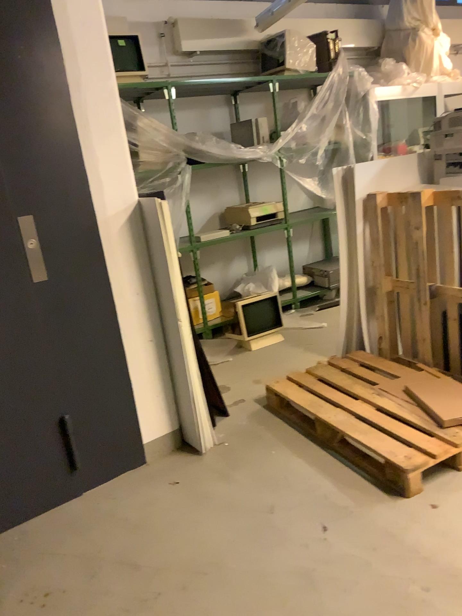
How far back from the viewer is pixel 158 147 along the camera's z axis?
4.02 meters

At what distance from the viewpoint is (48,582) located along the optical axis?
207 centimetres

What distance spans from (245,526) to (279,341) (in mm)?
2309

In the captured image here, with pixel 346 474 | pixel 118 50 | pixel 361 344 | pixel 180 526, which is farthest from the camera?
pixel 118 50

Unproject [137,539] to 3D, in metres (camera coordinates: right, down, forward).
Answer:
(-0.41, 1.04, 2.24)

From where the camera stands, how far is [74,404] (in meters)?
2.54

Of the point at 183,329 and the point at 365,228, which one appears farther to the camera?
the point at 365,228

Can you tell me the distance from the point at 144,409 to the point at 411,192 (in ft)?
7.10

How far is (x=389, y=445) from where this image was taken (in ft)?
7.90

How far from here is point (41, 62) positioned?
7.34ft

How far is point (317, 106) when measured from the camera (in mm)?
4801

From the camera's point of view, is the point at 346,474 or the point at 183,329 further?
the point at 183,329

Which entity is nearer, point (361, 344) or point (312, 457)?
point (312, 457)

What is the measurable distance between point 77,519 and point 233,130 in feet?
11.6

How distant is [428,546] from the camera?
1947 mm

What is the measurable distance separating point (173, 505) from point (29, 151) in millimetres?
1745

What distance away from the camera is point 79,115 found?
2.35 metres

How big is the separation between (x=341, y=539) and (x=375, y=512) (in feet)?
0.69

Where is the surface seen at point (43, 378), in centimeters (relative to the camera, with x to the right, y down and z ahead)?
(-89, 36, 243)

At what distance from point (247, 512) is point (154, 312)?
109 cm

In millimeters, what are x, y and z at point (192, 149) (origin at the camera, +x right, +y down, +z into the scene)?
(-304, -1235, 4156)

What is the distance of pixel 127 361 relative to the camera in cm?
267

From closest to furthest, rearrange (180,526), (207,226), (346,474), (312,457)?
(180,526) < (346,474) < (312,457) < (207,226)
